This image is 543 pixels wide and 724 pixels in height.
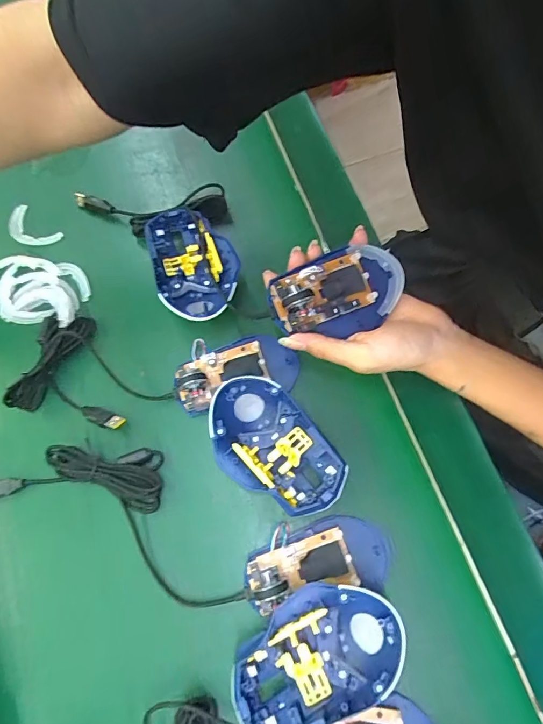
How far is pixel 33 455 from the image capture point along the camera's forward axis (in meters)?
0.364

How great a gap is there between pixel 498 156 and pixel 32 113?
291 mm

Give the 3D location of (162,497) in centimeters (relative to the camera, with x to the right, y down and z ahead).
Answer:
(-9.1, 11.3, 35.2)

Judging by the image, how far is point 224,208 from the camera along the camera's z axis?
0.426 meters

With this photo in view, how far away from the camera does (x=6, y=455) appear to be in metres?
0.369

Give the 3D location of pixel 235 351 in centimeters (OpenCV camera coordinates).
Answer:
(-3.2, -1.0, 38.1)

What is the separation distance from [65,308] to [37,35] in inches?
8.45

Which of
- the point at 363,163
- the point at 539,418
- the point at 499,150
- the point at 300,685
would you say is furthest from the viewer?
the point at 363,163

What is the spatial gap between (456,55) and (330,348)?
0.191m

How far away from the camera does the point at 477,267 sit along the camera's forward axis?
0.410 m

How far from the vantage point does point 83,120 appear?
26.8cm

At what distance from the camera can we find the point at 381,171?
1267mm

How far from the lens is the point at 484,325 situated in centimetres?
40.4

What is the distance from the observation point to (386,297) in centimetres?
35.3

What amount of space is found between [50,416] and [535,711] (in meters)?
0.440

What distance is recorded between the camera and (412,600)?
12.92 inches

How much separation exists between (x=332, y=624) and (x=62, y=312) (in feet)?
1.140

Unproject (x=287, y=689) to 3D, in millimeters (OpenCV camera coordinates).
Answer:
(11, 229, 293)

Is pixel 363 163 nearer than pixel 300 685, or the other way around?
pixel 300 685

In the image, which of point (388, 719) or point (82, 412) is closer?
point (388, 719)

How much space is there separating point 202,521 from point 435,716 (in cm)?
21.6

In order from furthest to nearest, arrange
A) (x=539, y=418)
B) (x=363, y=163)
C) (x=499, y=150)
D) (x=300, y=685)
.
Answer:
(x=363, y=163)
(x=539, y=418)
(x=300, y=685)
(x=499, y=150)
